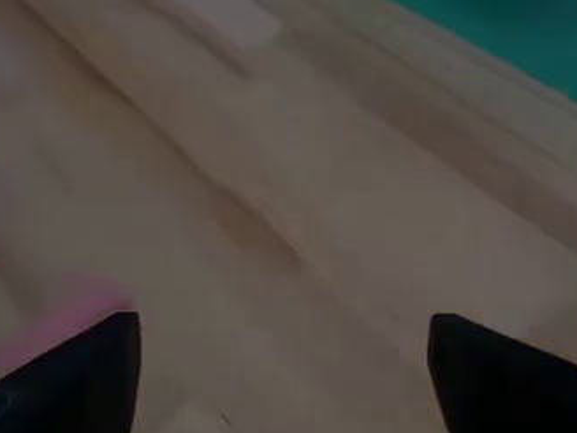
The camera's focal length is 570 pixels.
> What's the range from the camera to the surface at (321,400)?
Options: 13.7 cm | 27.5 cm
27.5 cm
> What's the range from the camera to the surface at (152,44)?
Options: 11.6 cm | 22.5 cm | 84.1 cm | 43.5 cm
43.5 cm
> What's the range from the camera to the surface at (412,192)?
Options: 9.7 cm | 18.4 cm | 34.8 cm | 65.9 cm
34.8 cm
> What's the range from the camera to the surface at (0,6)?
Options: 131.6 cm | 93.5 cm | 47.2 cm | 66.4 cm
47.2 cm
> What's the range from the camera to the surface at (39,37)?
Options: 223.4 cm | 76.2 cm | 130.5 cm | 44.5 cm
44.5 cm
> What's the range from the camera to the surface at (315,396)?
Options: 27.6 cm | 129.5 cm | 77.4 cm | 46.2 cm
27.6 cm
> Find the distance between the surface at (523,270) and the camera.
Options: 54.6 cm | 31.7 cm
31.7 cm
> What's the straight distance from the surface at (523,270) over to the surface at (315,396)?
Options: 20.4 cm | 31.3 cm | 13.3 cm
13.3 cm
